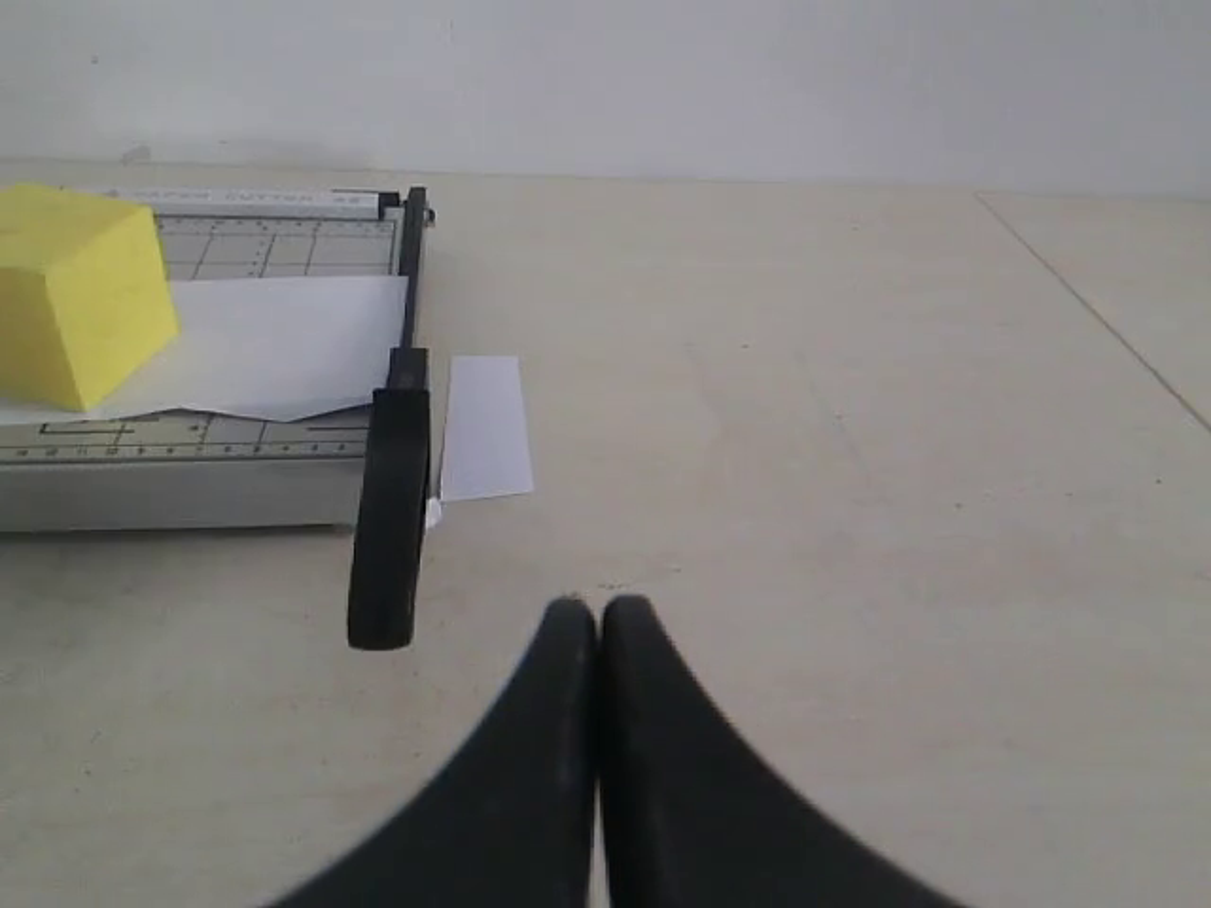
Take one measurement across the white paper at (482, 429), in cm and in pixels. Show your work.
Physical span ≈ 3.7 cm
Edge pixels: (445, 429), (526, 429)
Span in pixels = 526 - 445 = 81 px
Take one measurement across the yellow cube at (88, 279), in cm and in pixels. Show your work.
Physical span ≈ 8.4 cm
Edge pixels: (88, 195), (88, 407)
Span in pixels = 407 - 195 = 212 px
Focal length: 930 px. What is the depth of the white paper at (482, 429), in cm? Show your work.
Depth = focal length × physical span / span in pixels = 930 × 3.7 / 81 = 42.5 cm
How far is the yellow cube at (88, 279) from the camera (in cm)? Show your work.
Depth = focal length × physical span / span in pixels = 930 × 8.4 / 212 = 36.8 cm
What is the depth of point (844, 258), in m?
0.594
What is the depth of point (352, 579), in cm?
25.8
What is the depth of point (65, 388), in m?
0.353
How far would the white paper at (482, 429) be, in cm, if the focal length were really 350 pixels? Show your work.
Depth = focal length × physical span / span in pixels = 350 × 3.7 / 81 = 16.0 cm
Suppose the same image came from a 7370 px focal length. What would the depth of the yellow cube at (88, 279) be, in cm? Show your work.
Depth = focal length × physical span / span in pixels = 7370 × 8.4 / 212 = 292.0 cm
